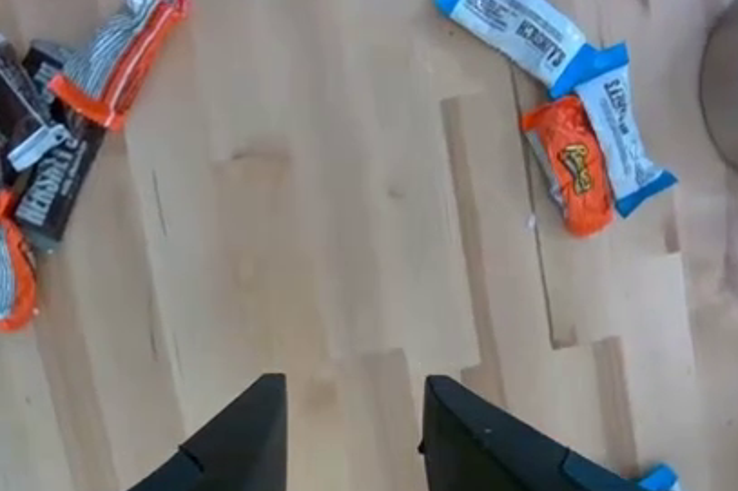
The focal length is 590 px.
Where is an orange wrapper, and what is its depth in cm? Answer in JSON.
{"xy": [559, 129], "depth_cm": 32.3}
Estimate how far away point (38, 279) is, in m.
0.327
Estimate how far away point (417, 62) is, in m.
0.331
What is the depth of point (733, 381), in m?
0.359
